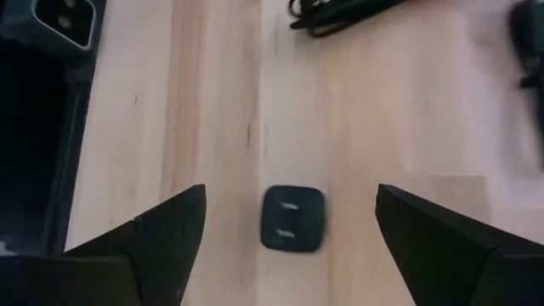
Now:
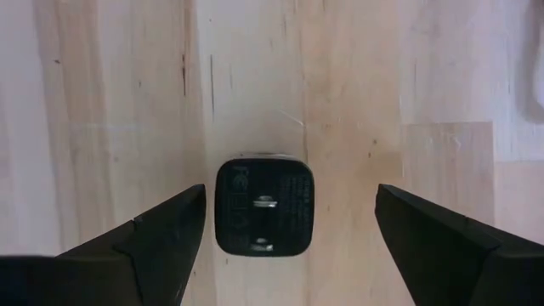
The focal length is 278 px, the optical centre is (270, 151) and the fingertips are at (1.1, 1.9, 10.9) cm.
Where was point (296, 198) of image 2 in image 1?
[314, 209]
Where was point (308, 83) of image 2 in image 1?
[332, 146]
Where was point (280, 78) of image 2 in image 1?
[313, 142]
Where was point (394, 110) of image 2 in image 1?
[398, 165]
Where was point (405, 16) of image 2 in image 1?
[404, 102]
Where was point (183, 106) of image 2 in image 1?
[246, 154]
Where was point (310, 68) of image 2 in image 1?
[333, 136]
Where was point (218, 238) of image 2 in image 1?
[262, 238]
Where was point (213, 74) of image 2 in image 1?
[268, 135]
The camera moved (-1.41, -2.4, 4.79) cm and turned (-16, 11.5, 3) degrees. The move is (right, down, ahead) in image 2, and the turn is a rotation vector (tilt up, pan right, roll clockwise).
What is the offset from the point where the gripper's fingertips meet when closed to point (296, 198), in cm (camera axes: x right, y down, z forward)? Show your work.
In image 1: (314, 209)
Lens distortion: small
Without the rotation = (314, 209) rotated by (16, -11.5, -3) degrees = (258, 129)
Parallax in y = 129 - 198 = -69 px
Pixels from centre = 129 - 151 = -22 px
Depth = (focal length · move down - pixels from centre · move ahead) / parallax = (278 · (-2.4) - (-22) · 4.79) / (-69) = (-667.2 - (-105.38)) / (-69) = -561.82 / (-69) = 8.1 cm
Right of the camera = (x - centre x) · depth / focal length = (296 - 270) · 8.1 / 278 = 0.8 cm
Down from the camera = (y - centre y) · depth / focal length = (198 - 151) · 8.1 / 278 = 1.4 cm
Offset = (right, down, depth) - fingertips = (0.8, 1.4, 8.1) - (1.1, 1.9, 10.9) = (-0.3, -0.5, -2.8) cm
Between the fingers? maybe
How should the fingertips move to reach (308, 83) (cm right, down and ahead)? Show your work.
In image 1: (332, 146)
Lens distortion: small
Without the rotation = (332, 146) rotated by (16, -11.5, -3) degrees = (274, 65)
Parallax in x = 274 - 308 = -34 px
Pixels from centre = 274 - 270 = 4 px
Depth = (focal length · move right - pixels from centre · move ahead) / parallax = (278 · (-1.41) - 4 · 4.79) / (-34) = (-391.98 - 19.16) / (-34) = -411.14 / (-34) = 12.1 cm
Right of the camera = (x - centre x) · depth / focal length = (308 - 270) · 12.1 / 278 = 1.7 cm
Down from the camera = (y - centre y) · depth / focal length = (83 - 151) · 12.1 / 278 = -3.0 cm
Offset = (right, down, depth) - fingertips = (1.7, -3.0, 12.1) - (1.1, 1.9, 10.9) = (0.6, -4.9, 1.2) cm
Between the fingers? no
